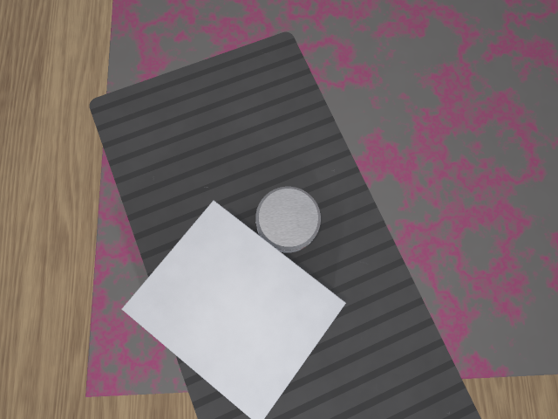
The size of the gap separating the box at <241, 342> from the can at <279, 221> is 0.3 in.
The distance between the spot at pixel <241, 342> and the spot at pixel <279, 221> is 6.3 in.
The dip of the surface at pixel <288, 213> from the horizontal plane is 0°.
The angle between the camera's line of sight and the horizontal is 77°.
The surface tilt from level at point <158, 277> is 0°.
